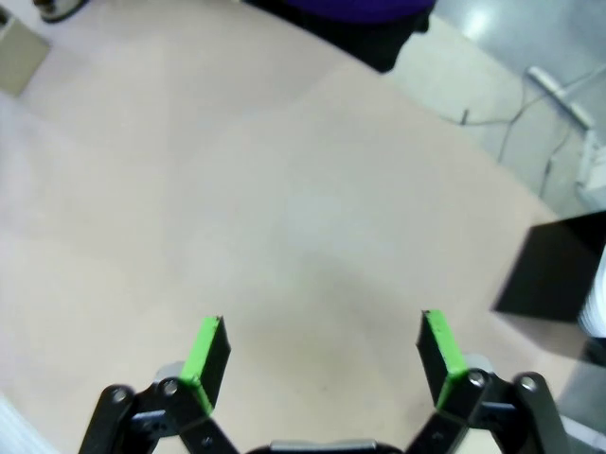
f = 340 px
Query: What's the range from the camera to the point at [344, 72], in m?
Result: Looks like 0.347 m.
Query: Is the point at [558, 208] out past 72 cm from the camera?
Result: yes
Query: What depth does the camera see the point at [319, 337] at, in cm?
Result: Estimated at 32.6 cm.
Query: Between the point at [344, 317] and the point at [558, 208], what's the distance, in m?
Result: Around 1.642 m.
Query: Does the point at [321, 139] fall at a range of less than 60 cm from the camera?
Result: yes
